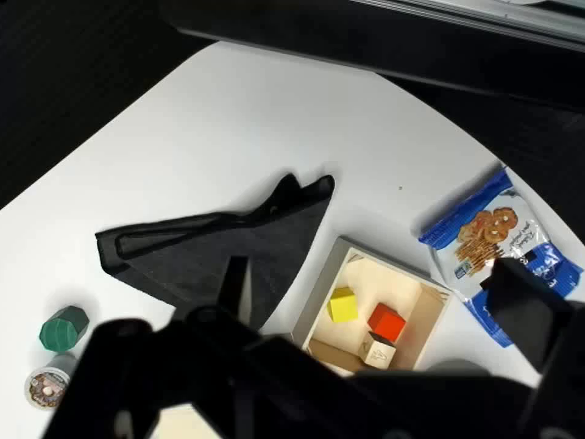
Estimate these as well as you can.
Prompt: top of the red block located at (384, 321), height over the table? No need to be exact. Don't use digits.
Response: Twenty-two millimetres

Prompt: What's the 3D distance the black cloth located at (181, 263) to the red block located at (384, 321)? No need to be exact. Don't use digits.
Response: Two hundred forty-eight millimetres

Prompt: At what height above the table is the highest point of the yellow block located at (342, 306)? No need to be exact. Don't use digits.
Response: Twenty-eight millimetres

